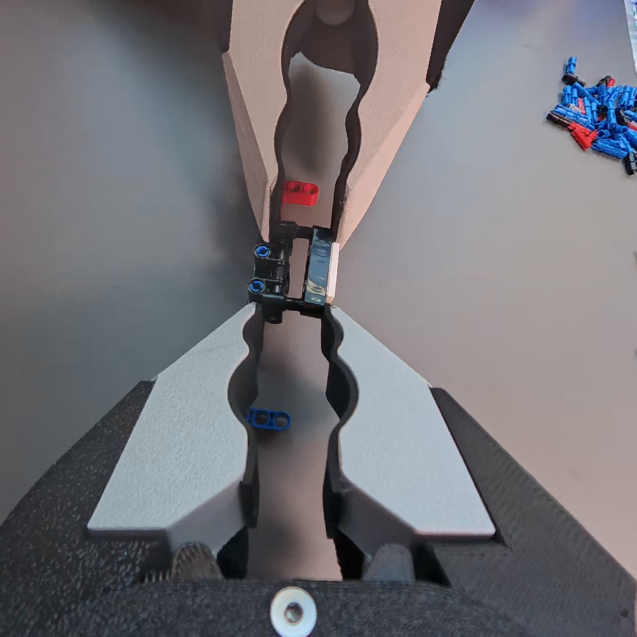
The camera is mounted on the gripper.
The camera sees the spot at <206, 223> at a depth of 0.18 m.
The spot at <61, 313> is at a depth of 0.15 m.
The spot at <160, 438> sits 0.08 m from the camera.
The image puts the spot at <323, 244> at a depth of 0.15 m.
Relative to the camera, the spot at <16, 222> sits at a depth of 0.16 m.
